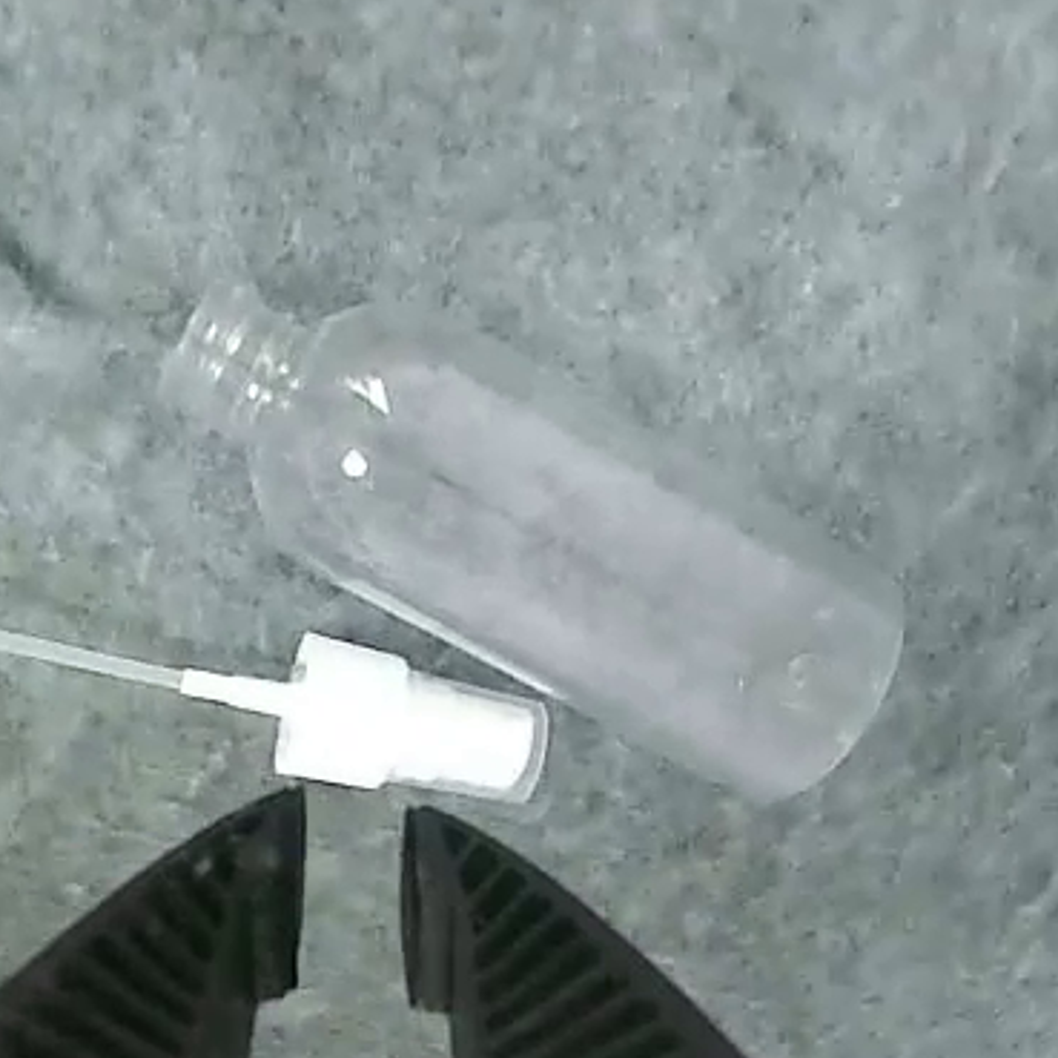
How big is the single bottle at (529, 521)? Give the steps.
True size ≈ 13.6 cm
Edge pixels: (181, 339), (879, 705)
Size in the image = sqrt((879 - 181)^2 + (705 - 339)^2) = 788 px
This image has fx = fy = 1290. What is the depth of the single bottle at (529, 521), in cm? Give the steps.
Distance = focal length * true size / size in the image = 1290 * 13.6 / 788 = 22.3 cm
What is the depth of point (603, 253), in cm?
20.3
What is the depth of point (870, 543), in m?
0.223
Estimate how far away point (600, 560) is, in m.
0.219
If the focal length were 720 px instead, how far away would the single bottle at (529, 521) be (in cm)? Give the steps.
Distance = focal length * true size / size in the image = 720 * 13.6 / 788 = 12.4 cm
